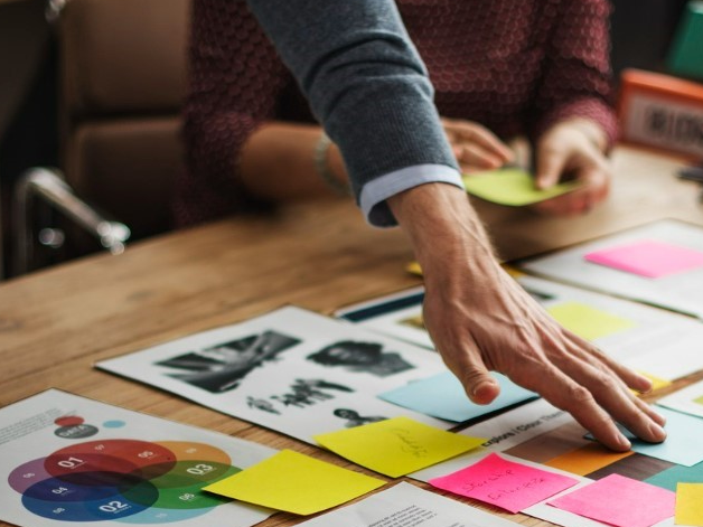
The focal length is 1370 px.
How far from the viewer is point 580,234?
1.65 meters

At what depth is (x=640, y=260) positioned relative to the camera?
1549mm

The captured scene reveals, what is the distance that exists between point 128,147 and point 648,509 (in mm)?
1451

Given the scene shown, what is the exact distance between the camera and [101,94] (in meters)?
2.24

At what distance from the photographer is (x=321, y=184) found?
66.1 inches

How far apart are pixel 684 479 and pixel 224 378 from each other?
0.42 metres

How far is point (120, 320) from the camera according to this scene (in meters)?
1.37

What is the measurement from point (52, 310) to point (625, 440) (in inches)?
24.4

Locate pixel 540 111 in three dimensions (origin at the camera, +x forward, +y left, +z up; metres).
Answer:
(2.00, -0.28, 0.22)

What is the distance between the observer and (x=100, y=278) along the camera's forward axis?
1.49m

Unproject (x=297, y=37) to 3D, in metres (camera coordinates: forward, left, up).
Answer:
(1.31, 0.05, 0.21)

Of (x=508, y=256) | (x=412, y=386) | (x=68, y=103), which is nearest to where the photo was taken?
(x=412, y=386)

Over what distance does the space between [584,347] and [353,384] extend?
21cm

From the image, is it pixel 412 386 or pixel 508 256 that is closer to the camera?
pixel 412 386

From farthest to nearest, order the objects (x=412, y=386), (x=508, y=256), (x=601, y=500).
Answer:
(x=508, y=256)
(x=412, y=386)
(x=601, y=500)

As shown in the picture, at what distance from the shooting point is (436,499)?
3.27 ft

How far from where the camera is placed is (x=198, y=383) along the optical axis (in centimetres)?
122

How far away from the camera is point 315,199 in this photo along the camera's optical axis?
1756mm

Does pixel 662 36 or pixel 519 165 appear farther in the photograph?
pixel 662 36

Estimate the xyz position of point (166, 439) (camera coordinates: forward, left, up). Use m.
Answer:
(1.10, 0.15, -0.14)

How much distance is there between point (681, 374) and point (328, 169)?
579 mm

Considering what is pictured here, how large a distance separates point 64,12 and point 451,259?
1.22 meters
